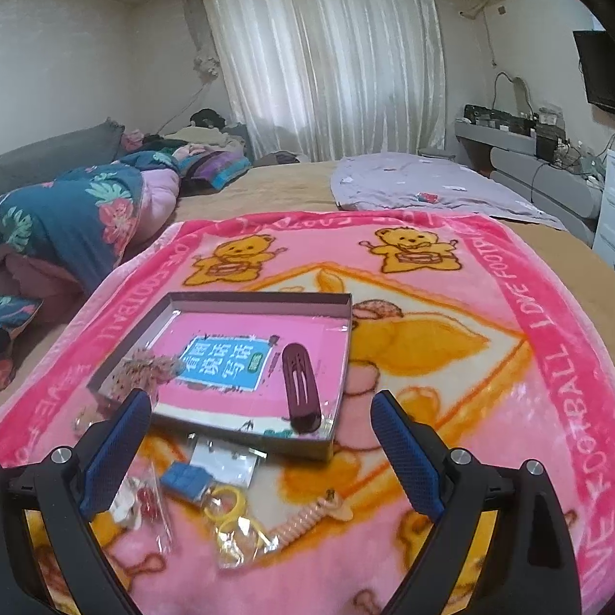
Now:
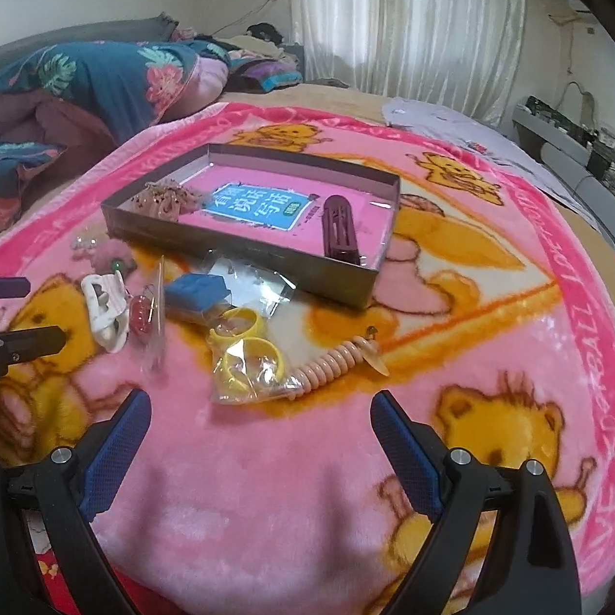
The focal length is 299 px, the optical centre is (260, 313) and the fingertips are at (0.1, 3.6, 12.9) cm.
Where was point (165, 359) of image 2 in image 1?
[175, 534]
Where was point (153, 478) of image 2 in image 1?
[185, 614]
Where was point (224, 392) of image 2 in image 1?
[222, 561]
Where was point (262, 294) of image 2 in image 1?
[240, 469]
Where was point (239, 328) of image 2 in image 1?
[225, 507]
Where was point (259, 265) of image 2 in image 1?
[234, 442]
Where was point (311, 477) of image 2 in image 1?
[298, 608]
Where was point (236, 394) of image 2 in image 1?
[231, 562]
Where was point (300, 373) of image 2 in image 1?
[277, 535]
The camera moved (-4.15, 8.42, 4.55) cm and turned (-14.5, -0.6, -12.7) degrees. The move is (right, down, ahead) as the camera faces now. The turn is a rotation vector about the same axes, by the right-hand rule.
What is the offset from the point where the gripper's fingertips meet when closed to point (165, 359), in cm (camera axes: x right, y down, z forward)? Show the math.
In image 1: (175, 534)
Lens distortion: too large to triangulate
Estimated depth ≈ 19.4 cm
Right of the camera ≈ -6.4 cm
Down from the camera ≈ 3.1 cm
Offset = (right, down, depth) - fingertips = (-6.4, 3.1, 19.4) - (0.1, 3.6, 12.9) = (-6.5, -0.5, 6.5) cm
If I closed now, would that point be between the fingertips? no
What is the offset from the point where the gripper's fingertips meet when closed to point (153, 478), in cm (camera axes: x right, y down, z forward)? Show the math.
In image 1: (185, 614)
Lens distortion: too large to triangulate
Estimated depth ≈ 14.6 cm
Right of the camera ≈ -6.1 cm
Down from the camera ≈ 9.5 cm
Offset = (right, down, depth) - fingertips = (-6.1, 9.5, 14.6) - (0.1, 3.6, 12.9) = (-6.2, 5.9, 1.7) cm
If I closed now, would that point be between the fingertips? no
